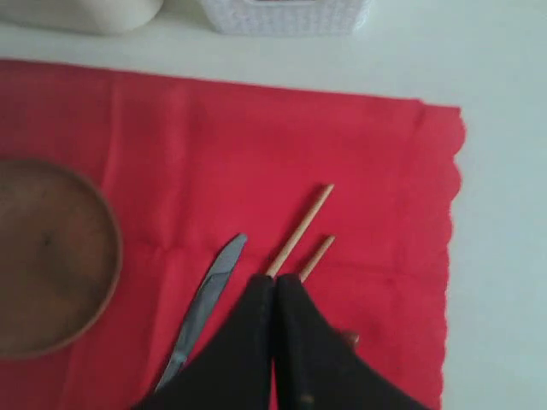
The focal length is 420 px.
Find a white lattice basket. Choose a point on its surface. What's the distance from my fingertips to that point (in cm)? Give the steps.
Where the fingertips would meet: pixel (277, 306), depth ≈ 12.0 cm
White lattice basket: pixel (253, 17), depth ≈ 32.4 cm
Ahead = object depth - fingertip depth = 32.4 - 12.0 = 20.4 cm
Right of the fingertips ≈ -1.6 cm
Down from the fingertips ≈ -16.5 cm
Total distance = sqrt(ahead^2 + right^2 + down^2) = sqrt(20.4^2 + (-1.6)^2 + (-16.5)^2) = 26.3 cm
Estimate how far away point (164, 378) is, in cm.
29.9
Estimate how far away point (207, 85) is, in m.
0.339
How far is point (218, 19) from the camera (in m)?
0.331
